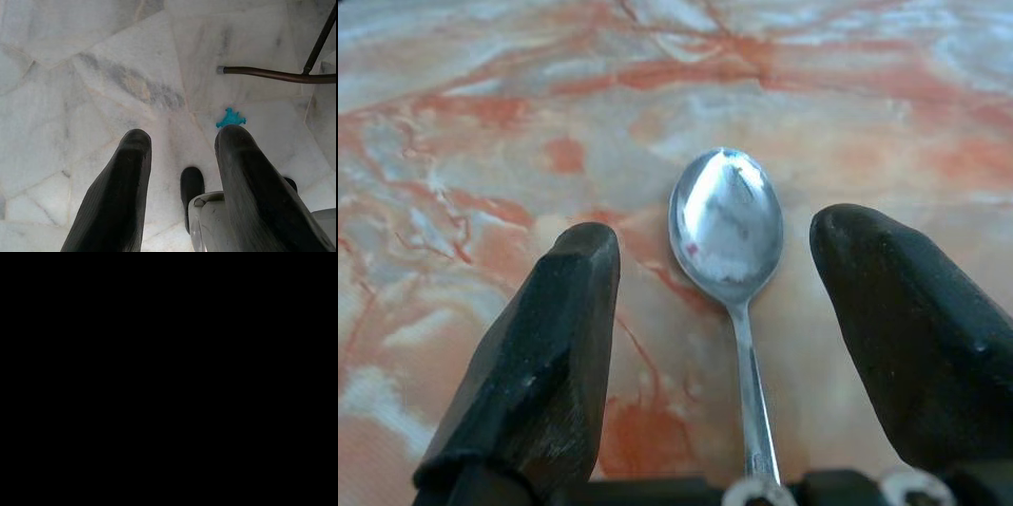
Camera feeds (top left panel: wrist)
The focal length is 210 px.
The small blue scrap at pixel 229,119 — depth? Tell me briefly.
Depth: 0.635 metres.
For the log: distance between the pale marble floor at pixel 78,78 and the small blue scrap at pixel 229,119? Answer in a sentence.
I get 0.486 metres.
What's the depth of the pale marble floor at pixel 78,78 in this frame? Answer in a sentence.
It's about 0.680 metres away.
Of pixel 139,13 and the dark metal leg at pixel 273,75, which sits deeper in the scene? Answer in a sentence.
It's pixel 139,13.
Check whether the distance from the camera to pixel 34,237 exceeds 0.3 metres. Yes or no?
Yes
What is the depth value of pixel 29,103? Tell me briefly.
Roughly 0.681 metres.
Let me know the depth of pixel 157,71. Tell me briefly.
About 0.662 metres.
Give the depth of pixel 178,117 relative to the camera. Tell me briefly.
Roughly 0.644 metres from the viewpoint.
